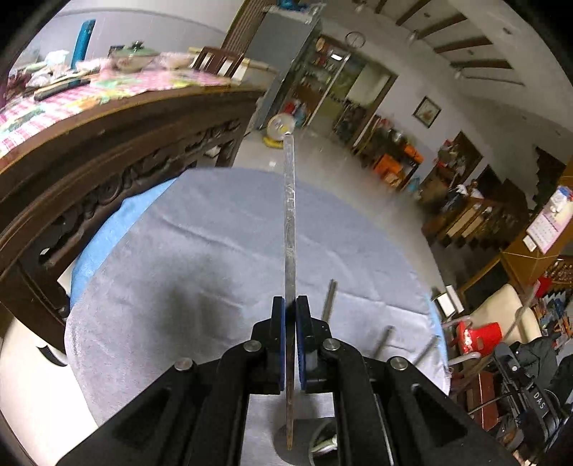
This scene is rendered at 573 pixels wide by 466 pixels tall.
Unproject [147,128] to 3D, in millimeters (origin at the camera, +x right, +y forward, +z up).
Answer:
(-239, 281, 201)

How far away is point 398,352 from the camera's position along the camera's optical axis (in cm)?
40.7

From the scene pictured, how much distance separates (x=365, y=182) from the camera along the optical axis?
3.543 metres

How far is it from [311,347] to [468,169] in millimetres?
5749

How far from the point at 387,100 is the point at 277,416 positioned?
16.627ft

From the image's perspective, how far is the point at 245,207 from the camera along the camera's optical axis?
49.9 cm

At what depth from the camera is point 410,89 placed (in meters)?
3.174

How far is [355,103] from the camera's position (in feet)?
12.646

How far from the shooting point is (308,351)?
0.077 m

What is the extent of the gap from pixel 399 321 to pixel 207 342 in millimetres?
444

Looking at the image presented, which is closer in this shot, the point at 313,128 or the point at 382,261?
the point at 382,261

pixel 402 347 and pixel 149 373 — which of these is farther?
pixel 402 347

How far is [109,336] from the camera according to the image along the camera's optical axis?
7.66 inches

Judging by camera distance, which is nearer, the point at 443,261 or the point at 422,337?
the point at 422,337

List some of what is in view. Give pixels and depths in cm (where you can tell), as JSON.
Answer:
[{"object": "long flat metal utensil handle", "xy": [289, 215]}, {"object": "light blue cover", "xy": [107, 233], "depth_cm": 27.7}, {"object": "soft grey cloth", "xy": [200, 251], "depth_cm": 36.9}, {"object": "dark carved wooden table", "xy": [125, 150], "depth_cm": 25.7}, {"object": "pink checked cloth", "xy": [53, 104]}]

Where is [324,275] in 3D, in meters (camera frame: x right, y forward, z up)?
(0.082, 0.473, -0.064)

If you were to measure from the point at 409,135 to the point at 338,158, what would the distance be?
1860mm

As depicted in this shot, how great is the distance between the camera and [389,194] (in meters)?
3.743
